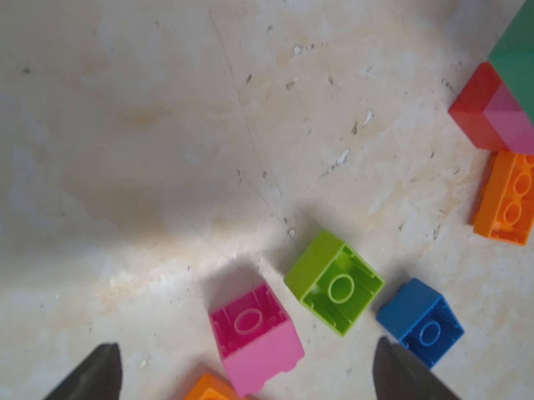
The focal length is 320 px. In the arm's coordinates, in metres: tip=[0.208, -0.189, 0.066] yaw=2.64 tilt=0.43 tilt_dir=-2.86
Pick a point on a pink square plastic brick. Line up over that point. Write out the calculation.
Pink square plastic brick: pixel (260, 347)
Spot straight below the gripper: (204, 271)
Offset right in the image ≈ 0.016 m
Offset up in the image ≈ -0.021 m
Image right, in the arm's axes = (cos(yaw), sin(yaw)) = (cos(2.64), sin(2.64)) = (-0.877, 0.481)
Image up, in the arm's axes = (-sin(yaw), cos(yaw)) = (-0.481, -0.877)
Move = offset right × image right + offset up × image up = 0.016 × (-0.877, 0.481) + (-0.021) × (-0.481, -0.877) = (-0.004, 0.026) m
New position = tip + move = (0.208, -0.189) + (-0.004, 0.026) = (0.204, -0.163) m
Distance to move = √((-0.004)² + 0.026²) = 0.026 m
Already lined up (within 0.02 m)? 0.026 ≥ 0.02, so no
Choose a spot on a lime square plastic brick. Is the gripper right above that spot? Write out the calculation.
Lime square plastic brick: pixel (333, 282)
Spot straight below the gripper: (204, 271)
Offset right in the image ≈ 0.058 m
Offset up in the image ≈ -0.008 m
Image right, in the arm's axes = (cos(yaw), sin(yaw)) = (cos(2.64), sin(2.64)) = (-0.877, 0.481)
Image up, in the arm's axes = (-sin(yaw), cos(yaw)) = (-0.481, -0.877)
Move = offset right × image right + offset up × image up = 0.058 × (-0.877, 0.481) + (-0.008) × (-0.481, -0.877) = (-0.047, 0.035) m
New position = tip + move = (0.208, -0.189) + (-0.047, 0.035) = (0.161, -0.154) m
Distance to move = √((-0.047)² + 0.035²) = 0.059 m
Lined up (within 0.02 m)? 0.059 ≥ 0.02, so no
